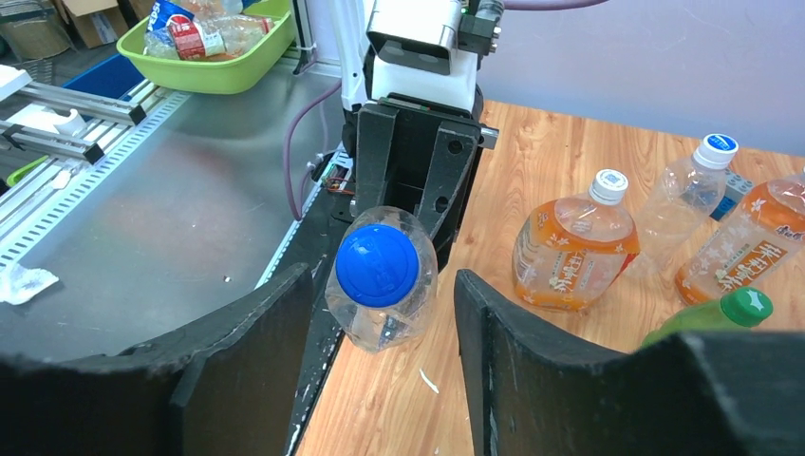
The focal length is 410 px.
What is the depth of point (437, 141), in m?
0.216
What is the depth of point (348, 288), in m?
0.143
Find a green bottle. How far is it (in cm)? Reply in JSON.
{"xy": [736, 313], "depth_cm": 34.9}
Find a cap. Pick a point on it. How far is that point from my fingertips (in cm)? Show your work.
Where the fingertips would meet: pixel (382, 275), depth ≈ 14.9 cm
Cap: pixel (376, 256), depth ≈ 14.0 cm
Ahead = object depth - fingertip depth = 14.0 - 14.9 = -0.9 cm
Right of the fingertips ≈ -0.2 cm
Down from the fingertips ≈ -0.7 cm
Distance = √(ahead² + right² + down²) = √((-0.9)² + (-0.2)² + (-0.7)²) = 1.2 cm
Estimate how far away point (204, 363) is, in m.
0.068
